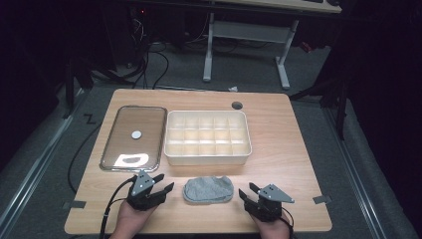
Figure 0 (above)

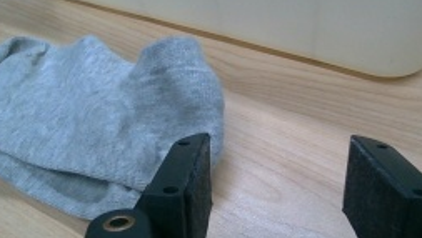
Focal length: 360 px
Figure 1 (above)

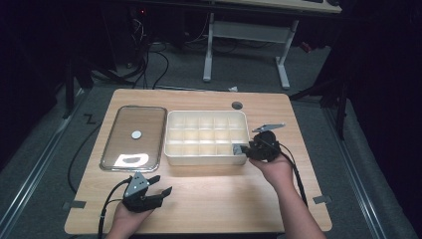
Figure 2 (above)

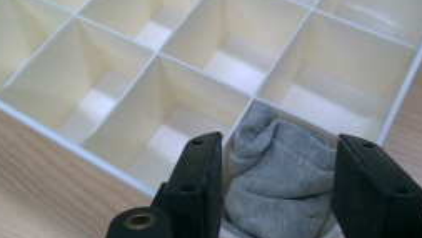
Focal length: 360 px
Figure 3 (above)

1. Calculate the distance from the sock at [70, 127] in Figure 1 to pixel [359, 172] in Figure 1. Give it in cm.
12.2
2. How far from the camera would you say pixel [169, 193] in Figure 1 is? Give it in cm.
7.3
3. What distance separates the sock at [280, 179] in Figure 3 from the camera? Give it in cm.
16.1
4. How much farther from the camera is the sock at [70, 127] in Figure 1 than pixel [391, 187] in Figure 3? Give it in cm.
9.1
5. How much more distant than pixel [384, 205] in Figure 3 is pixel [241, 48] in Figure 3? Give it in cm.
17.9
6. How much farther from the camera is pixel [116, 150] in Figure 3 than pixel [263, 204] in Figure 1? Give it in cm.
5.9
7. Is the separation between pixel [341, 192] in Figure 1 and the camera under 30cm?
yes
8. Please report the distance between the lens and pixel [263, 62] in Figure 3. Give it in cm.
24.1
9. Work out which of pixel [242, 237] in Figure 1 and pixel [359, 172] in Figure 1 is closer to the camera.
pixel [359, 172] in Figure 1
